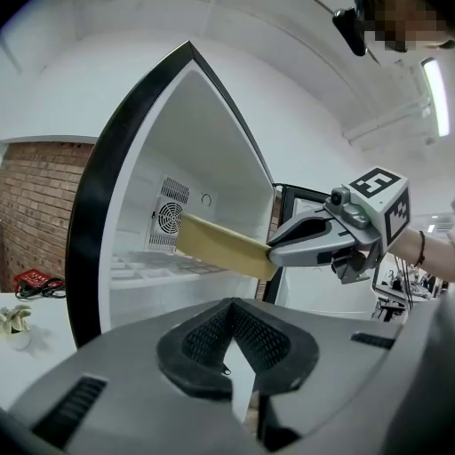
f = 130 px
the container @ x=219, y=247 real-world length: 5.3 inches.
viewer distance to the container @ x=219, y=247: 6.3 inches.
